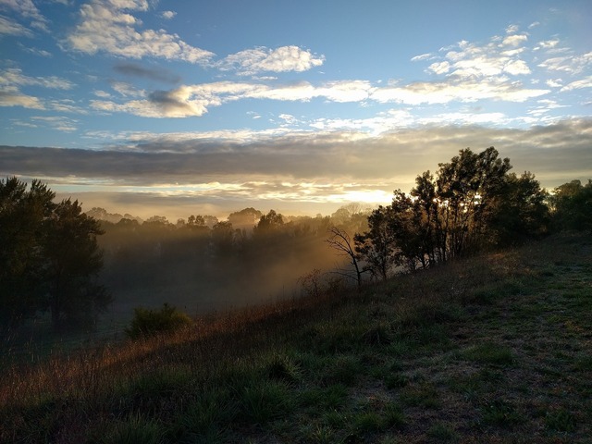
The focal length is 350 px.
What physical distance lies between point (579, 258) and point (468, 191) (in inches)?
823

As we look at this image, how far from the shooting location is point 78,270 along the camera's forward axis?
3959cm

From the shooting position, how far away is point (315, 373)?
6.16 meters

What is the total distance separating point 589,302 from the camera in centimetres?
922

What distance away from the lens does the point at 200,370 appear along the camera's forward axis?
572cm

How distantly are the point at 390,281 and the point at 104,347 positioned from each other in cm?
1361

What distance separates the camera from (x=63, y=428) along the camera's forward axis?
13.9ft

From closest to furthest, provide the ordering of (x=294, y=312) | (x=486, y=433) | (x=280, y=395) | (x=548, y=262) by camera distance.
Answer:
(x=486, y=433)
(x=280, y=395)
(x=294, y=312)
(x=548, y=262)

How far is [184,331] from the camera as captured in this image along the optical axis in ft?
37.8

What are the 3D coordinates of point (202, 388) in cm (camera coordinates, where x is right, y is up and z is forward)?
(-139, -247, 521)

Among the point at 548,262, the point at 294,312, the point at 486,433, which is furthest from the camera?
the point at 548,262

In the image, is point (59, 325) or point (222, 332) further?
point (59, 325)

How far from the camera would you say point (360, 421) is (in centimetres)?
437

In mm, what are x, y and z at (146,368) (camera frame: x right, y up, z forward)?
(-2607, -2559, 6152)

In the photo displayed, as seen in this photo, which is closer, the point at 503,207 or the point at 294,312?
the point at 294,312

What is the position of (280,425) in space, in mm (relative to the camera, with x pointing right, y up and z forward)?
(-195, -2602, 4496)

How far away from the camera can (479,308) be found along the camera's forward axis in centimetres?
981

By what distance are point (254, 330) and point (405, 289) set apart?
7.37m

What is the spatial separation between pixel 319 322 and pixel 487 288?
6.01 metres

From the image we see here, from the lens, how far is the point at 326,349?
7.42 meters

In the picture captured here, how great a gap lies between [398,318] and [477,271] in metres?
8.74

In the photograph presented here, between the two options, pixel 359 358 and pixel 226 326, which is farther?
pixel 226 326

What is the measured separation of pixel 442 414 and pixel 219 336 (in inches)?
225
